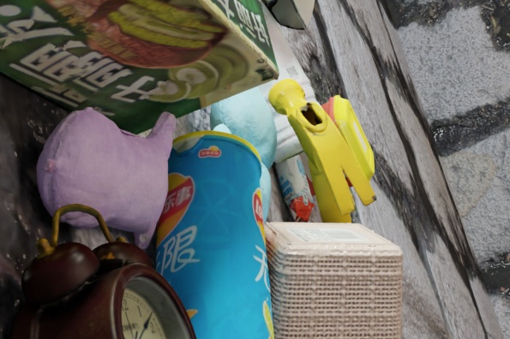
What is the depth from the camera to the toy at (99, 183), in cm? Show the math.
Opposite edges: (46, 209), (174, 117)
Actual size across the line of sight ≈ 8.6 cm
Size in the image = √((174 − 46)² + (209 − 117)²) = 158 px
Focal length ≈ 790 px
Distance from the camera = focal length × actual size / size in the image = 790 × 8.6 / 158 = 43.0 cm
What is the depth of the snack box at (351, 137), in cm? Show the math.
Opposite edges: (328, 99), (375, 173)
Actual size across the line of sight ≈ 9.5 cm
Size in the image = √((375 − 328)² + (173 − 99)²) = 88 px
Distance from the camera = focal length × actual size / size in the image = 790 × 9.5 / 88 = 85.3 cm
